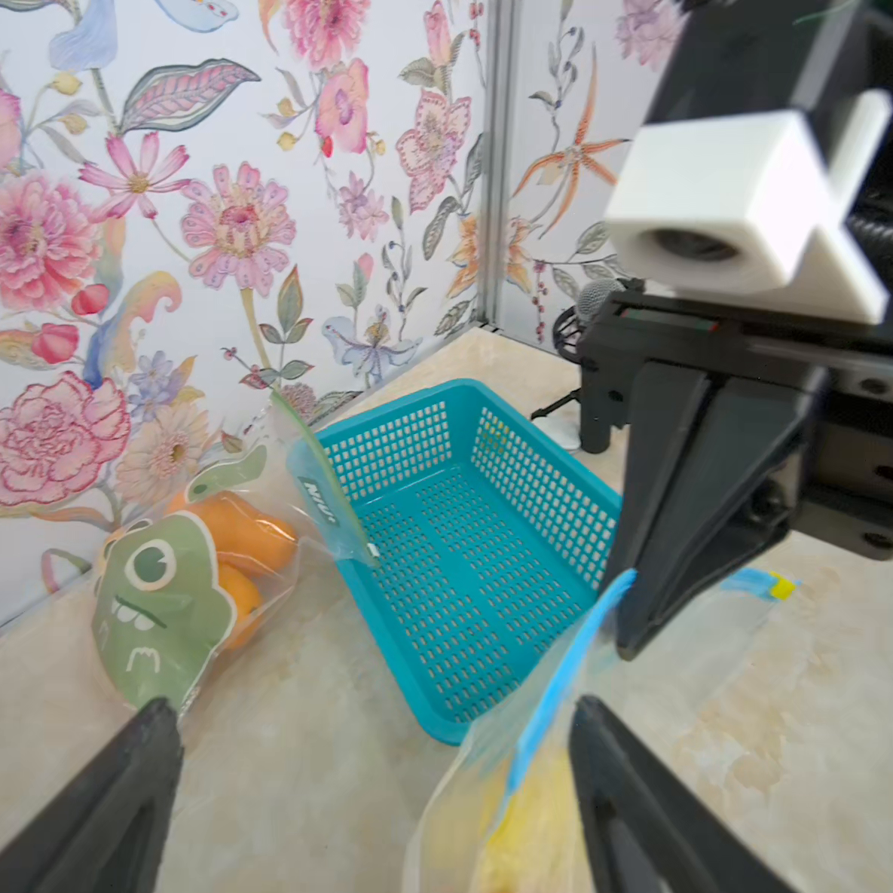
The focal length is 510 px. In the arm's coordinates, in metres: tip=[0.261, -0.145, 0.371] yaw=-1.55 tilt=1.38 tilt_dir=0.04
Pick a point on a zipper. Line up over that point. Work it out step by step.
Zipper: at (568, 665)
Going straight down, the gripper lands: below the image
Offset right in the image ≈ 0.046 m
Offset up in the image ≈ 0.024 m
Image right, in the arm's axes = (cos(yaw), sin(yaw)) = (cos(-1.55), sin(-1.55)) = (0.021, -1.000)
Image up, in the arm's axes = (-sin(yaw), cos(yaw)) = (1.000, 0.021)
Move = offset right · image right + offset up · image up = 0.046 · (0.021, -1.000) + 0.024 · (1.000, 0.021) = (0.025, -0.045) m
New position = tip + move = (0.261, -0.145) + (0.025, -0.045) = (0.286, -0.190) m
Length of the move = √(0.025² + (-0.045)²) = 0.051 m
Lined up before moving (within 0.02 m)? 0.051 ≥ 0.02, so no
